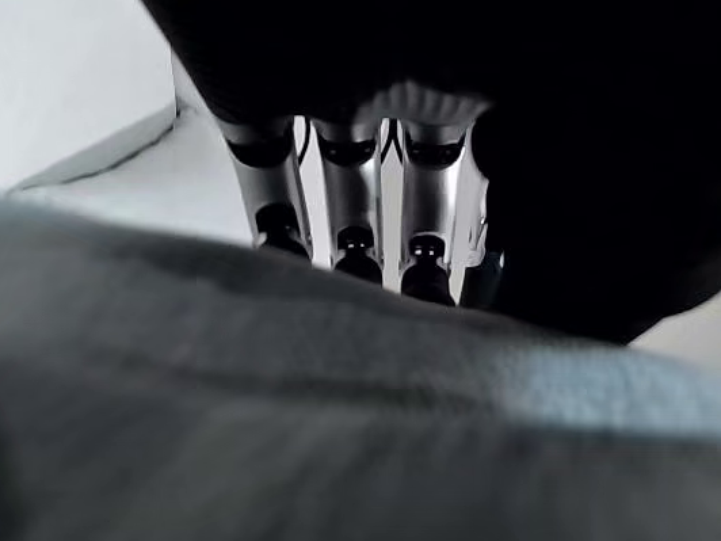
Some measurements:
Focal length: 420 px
Ranking pixel column 202, row 281 and pixel column 366, row 468 by depth, the farther comes out as pixel column 202, row 281.
